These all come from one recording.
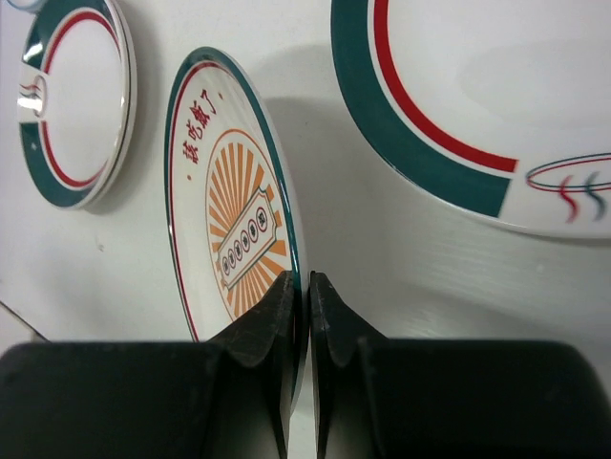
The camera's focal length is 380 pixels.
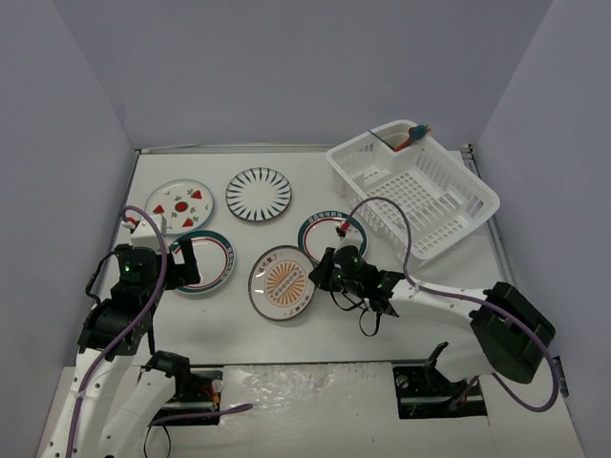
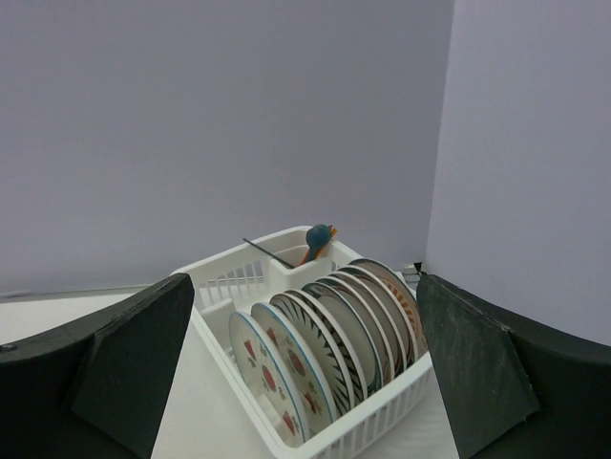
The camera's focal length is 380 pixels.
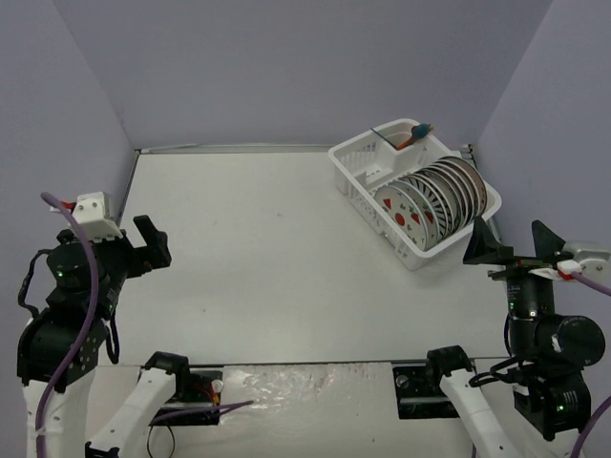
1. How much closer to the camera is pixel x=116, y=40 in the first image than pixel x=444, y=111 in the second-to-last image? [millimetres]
412 millimeters.
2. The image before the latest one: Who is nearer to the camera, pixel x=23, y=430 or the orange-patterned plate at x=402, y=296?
Pixel x=23, y=430.
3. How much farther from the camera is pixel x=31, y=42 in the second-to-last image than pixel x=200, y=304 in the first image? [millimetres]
377 millimeters.
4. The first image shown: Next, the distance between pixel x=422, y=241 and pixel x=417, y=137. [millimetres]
Approximately 51 millimeters.
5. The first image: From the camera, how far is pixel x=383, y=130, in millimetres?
Approximately 172 millimeters.
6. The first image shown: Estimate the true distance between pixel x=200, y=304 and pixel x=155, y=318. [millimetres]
Approximately 80 millimeters.
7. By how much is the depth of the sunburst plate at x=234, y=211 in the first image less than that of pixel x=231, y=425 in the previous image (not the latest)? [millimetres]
362 millimeters.
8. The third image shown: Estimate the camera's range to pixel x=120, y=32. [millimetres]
Approximately 632 millimeters.
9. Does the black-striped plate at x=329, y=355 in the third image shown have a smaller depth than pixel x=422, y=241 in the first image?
No.
